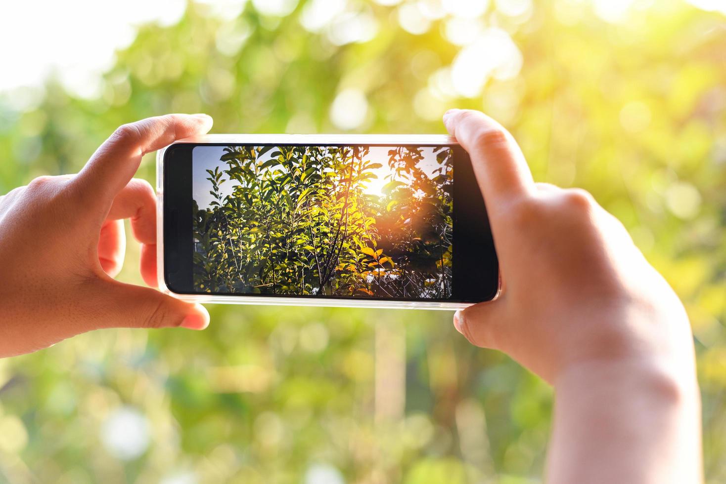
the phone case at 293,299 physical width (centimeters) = 7.4
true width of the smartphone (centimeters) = 7.3
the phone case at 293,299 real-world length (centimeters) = 15.3
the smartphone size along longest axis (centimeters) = 14.4
